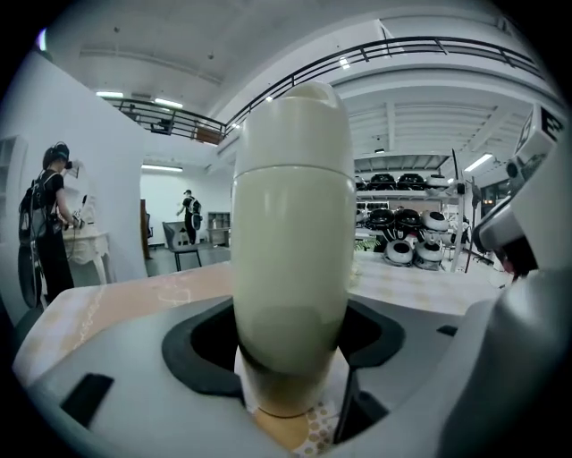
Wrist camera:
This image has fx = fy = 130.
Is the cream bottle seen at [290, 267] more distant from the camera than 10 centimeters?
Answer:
No.
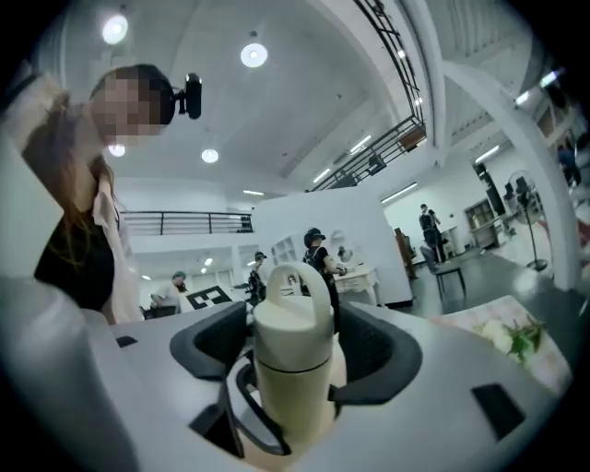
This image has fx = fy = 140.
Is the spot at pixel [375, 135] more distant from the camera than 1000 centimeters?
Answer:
No.
